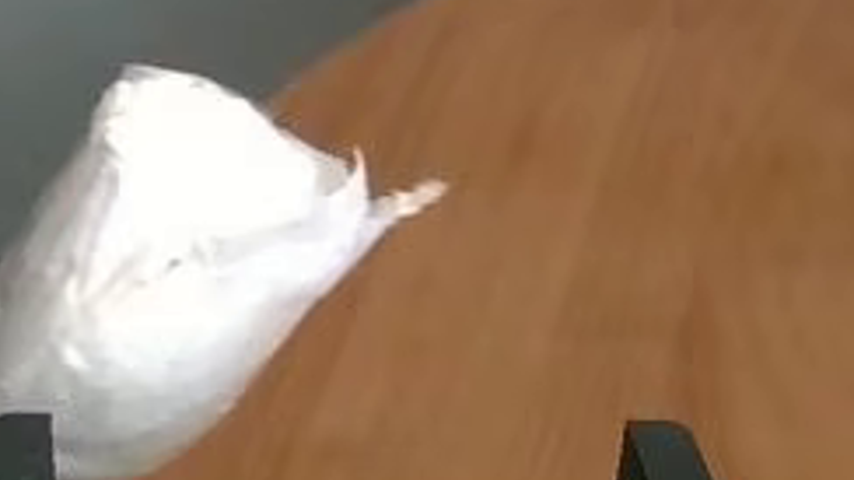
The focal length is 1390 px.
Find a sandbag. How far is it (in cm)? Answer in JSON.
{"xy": [124, 299], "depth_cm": 21.8}
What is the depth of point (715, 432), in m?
0.440
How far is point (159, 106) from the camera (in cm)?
21.8
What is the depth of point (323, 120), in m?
0.669
